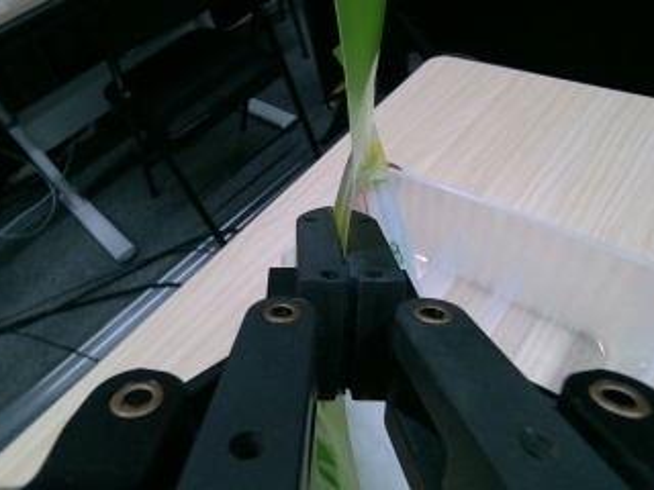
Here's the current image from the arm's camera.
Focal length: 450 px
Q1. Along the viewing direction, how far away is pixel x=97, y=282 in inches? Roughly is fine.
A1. The camera is 53 inches from pixel x=97, y=282.

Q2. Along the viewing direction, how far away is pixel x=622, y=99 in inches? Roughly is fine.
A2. The camera is 20 inches from pixel x=622, y=99.

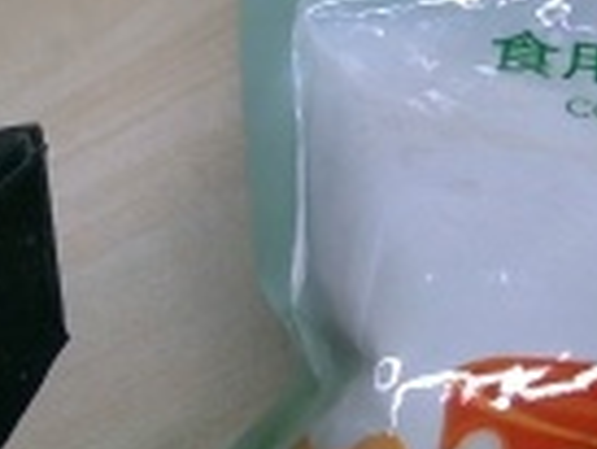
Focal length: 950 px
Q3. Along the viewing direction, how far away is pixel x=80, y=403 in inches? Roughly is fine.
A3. The camera is 7 inches from pixel x=80, y=403.

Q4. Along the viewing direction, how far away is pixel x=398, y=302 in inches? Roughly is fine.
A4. The camera is 5 inches from pixel x=398, y=302.

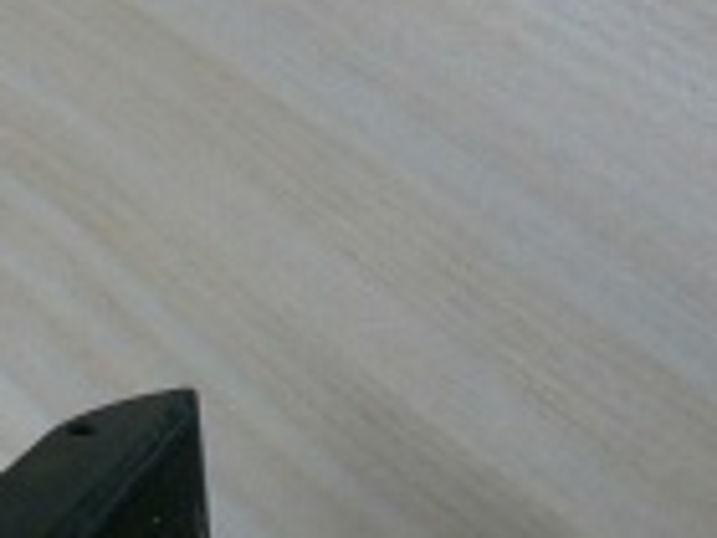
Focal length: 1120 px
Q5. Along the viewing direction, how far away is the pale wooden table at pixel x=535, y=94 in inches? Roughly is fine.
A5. The camera is 6 inches from the pale wooden table at pixel x=535, y=94.

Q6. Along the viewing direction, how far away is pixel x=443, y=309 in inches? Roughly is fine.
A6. The camera is 5 inches from pixel x=443, y=309.

